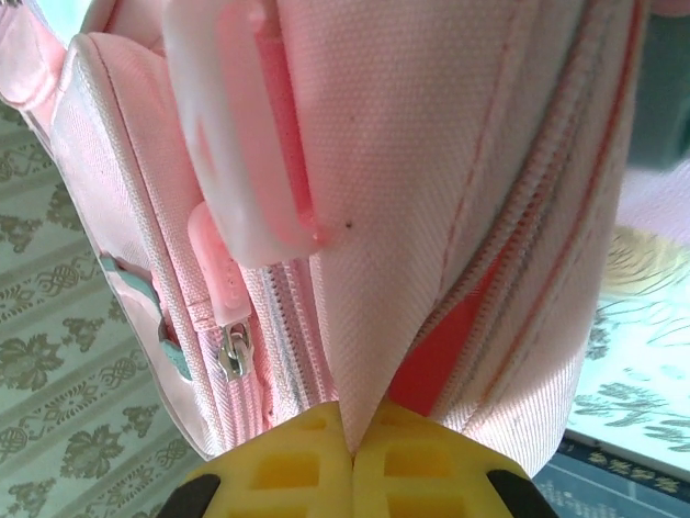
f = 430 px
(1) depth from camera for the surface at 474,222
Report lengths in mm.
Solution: Approximately 74 millimetres
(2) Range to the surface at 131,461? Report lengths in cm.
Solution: Approximately 56.8 centimetres
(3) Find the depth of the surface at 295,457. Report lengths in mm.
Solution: Approximately 70 millimetres
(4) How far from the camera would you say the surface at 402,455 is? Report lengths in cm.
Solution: Approximately 7.0 centimetres
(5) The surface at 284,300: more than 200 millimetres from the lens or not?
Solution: No
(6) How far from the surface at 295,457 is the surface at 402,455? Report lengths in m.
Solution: Approximately 0.018 metres
